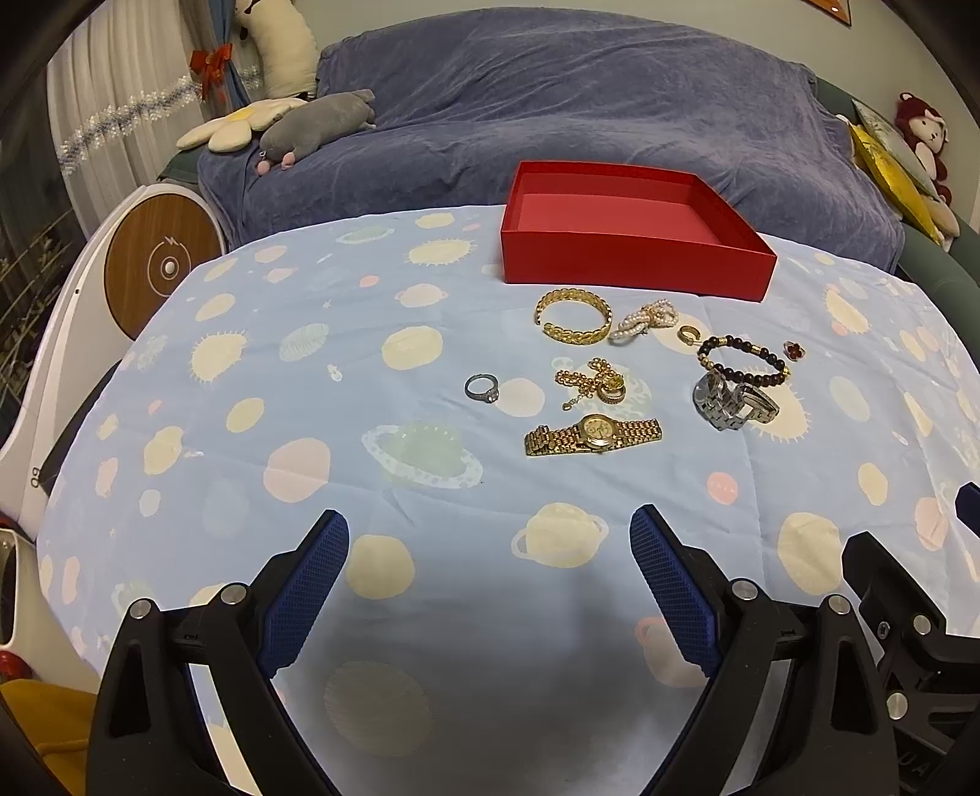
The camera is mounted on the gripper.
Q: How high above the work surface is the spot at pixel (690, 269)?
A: Its height is 2.4cm.
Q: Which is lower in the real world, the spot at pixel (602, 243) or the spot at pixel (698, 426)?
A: It's the spot at pixel (698, 426).
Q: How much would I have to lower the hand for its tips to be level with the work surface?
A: I'd estimate 4.8cm.
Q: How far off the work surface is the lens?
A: It's 17.1cm up.
